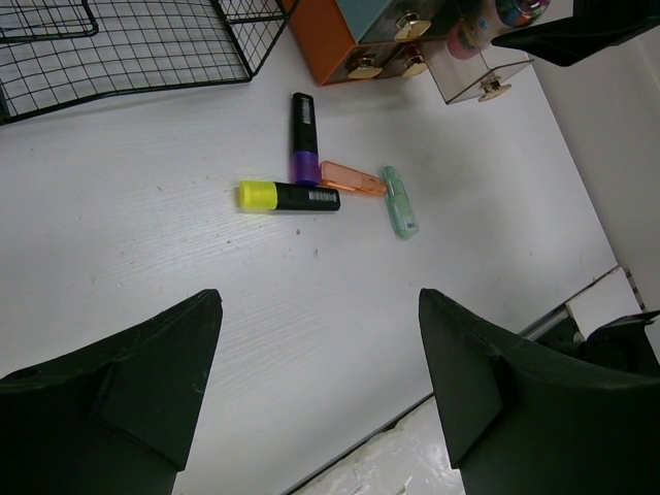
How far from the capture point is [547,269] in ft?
1.918

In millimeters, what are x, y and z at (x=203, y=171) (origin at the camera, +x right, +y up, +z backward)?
(-118, 74, -366)

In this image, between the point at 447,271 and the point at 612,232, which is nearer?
the point at 447,271

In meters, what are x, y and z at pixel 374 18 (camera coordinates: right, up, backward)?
(0.038, 0.213, -0.362)

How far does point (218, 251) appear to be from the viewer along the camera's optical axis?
1.165 feet

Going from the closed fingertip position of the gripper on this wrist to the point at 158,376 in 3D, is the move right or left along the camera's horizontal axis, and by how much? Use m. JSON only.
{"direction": "left", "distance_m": 0.036}

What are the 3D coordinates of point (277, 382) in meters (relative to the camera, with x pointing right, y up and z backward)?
(-0.048, -0.112, -0.353)

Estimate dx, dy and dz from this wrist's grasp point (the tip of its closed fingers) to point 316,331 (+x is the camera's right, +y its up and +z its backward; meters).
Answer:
(-0.010, -0.058, -0.233)

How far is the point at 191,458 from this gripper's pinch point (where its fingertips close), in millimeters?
233

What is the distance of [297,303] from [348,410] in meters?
0.111

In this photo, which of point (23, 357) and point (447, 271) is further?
point (447, 271)

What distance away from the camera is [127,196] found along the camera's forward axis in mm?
329

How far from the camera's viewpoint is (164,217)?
34.0cm

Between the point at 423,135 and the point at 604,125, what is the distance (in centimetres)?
36.3

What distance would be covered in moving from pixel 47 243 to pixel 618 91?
78.5cm

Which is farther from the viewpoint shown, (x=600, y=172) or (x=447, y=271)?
(x=600, y=172)

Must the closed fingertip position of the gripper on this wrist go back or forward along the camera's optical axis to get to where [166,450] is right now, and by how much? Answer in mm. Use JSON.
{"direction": "back", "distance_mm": 48}

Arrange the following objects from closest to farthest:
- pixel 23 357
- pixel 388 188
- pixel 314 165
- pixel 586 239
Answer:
pixel 23 357 → pixel 314 165 → pixel 388 188 → pixel 586 239

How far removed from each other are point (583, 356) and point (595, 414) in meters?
0.472

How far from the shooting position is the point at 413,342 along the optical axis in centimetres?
43.4

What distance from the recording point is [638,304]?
0.680 metres

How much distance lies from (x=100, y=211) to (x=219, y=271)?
10.4 cm

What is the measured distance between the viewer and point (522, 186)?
0.604 metres

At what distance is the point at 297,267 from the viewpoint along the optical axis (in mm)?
389

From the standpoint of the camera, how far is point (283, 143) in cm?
41.5

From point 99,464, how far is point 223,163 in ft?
1.094

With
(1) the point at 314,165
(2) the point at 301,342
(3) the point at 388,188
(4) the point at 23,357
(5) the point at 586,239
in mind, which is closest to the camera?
(4) the point at 23,357
